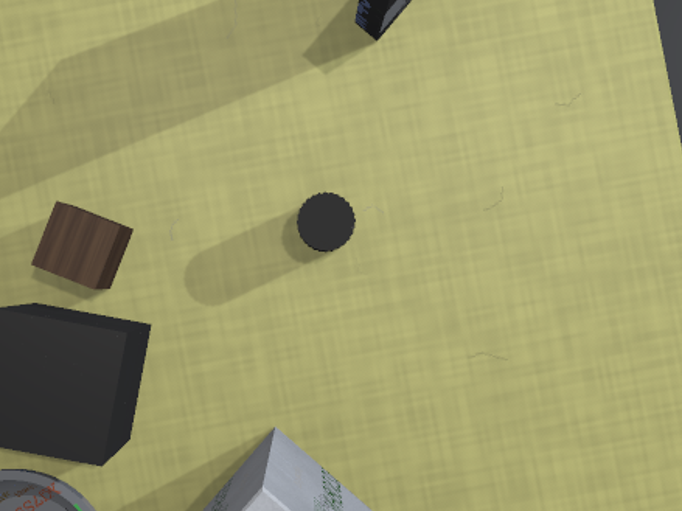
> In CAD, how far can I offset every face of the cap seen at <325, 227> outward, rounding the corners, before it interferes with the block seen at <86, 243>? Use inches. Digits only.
2.4
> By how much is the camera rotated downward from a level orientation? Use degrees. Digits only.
88
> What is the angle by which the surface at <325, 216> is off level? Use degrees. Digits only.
0
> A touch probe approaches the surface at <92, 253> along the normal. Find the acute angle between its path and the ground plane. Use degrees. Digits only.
90
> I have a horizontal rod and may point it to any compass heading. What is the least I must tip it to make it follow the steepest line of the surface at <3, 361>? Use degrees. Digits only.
0
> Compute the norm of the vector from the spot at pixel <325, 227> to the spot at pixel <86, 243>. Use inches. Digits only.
3.2
